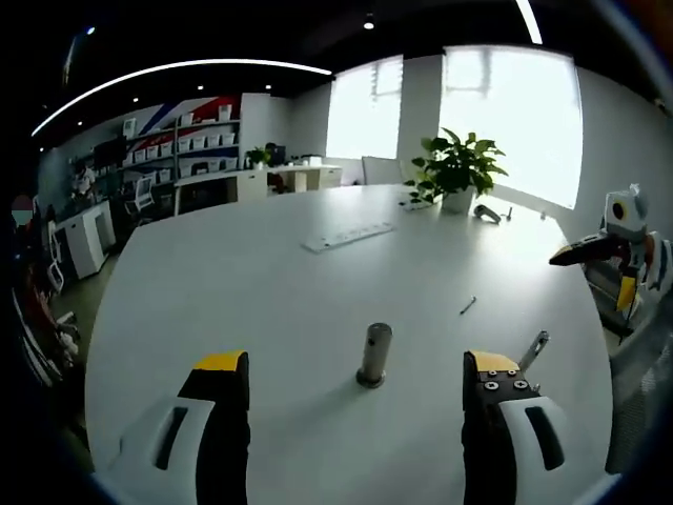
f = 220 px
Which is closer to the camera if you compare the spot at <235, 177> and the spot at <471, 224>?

Closer: the spot at <471, 224>

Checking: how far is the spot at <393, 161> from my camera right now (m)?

Looks like 1.79 m.

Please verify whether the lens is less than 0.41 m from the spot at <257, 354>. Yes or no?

Yes.

